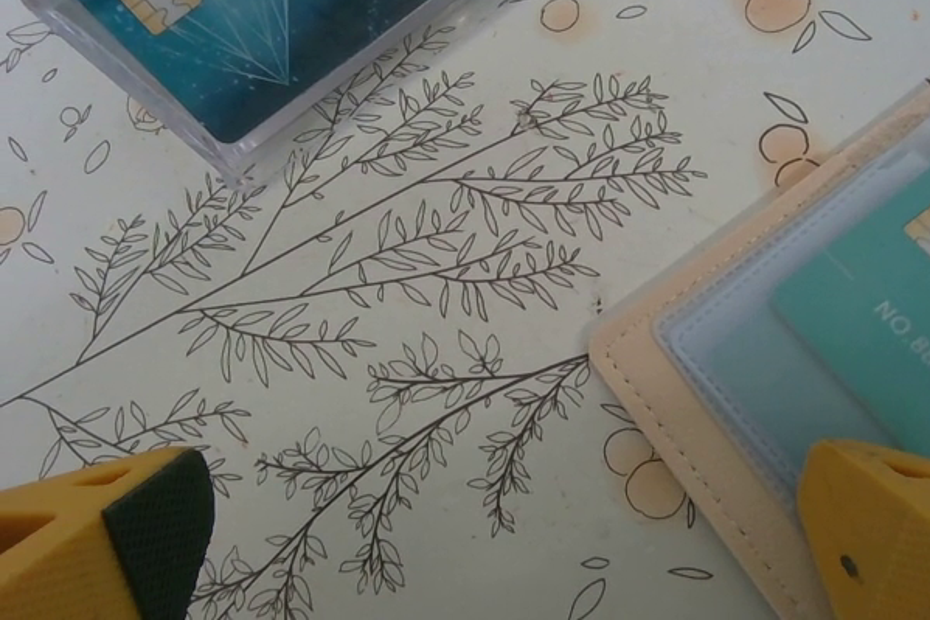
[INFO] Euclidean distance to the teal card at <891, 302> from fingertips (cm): 7.0
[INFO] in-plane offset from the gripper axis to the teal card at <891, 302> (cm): right by 6.4 / up by 2.1
